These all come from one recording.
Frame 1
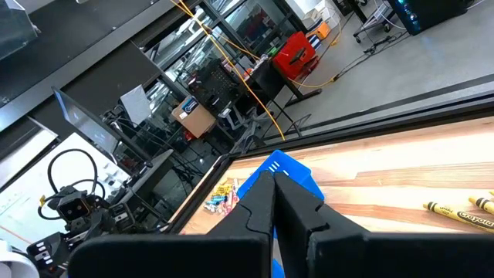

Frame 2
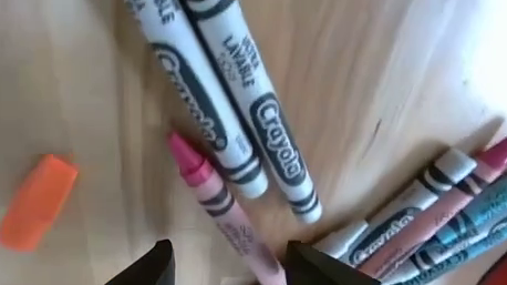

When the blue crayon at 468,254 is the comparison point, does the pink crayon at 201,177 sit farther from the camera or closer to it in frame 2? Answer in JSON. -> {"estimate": "closer"}
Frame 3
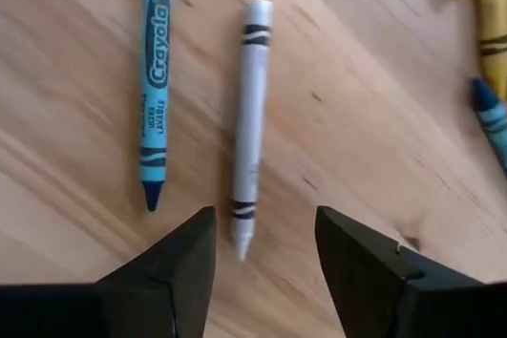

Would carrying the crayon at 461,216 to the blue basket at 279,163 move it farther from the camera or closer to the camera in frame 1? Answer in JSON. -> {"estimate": "farther"}
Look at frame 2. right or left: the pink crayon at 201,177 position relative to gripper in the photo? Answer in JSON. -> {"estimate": "left"}
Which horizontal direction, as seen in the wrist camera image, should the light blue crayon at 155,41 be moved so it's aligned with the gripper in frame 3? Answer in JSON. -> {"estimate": "right"}
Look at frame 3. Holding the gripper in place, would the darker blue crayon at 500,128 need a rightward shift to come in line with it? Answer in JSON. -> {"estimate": false}
